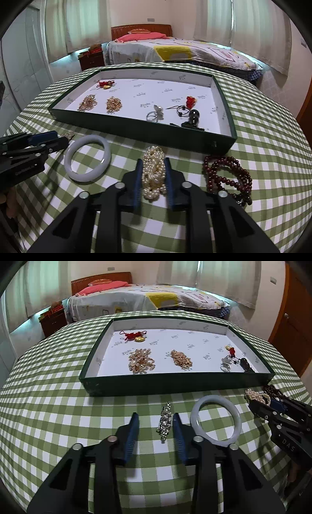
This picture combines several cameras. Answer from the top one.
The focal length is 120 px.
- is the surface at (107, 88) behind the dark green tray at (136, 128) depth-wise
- yes
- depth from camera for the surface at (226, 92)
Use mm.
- The distance from the camera to the surface at (226, 92) is 250 mm.
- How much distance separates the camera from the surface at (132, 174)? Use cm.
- The distance between the lens and the surface at (132, 174) is 9.0 cm.
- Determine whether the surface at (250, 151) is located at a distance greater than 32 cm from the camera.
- no
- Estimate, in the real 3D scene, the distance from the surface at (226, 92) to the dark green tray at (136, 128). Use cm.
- As the crow flies, the surface at (226, 92) to the dark green tray at (136, 128) is 25.8 cm.
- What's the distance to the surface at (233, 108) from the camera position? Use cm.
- Looking through the camera, the surface at (233, 108) is about 20.2 cm away.
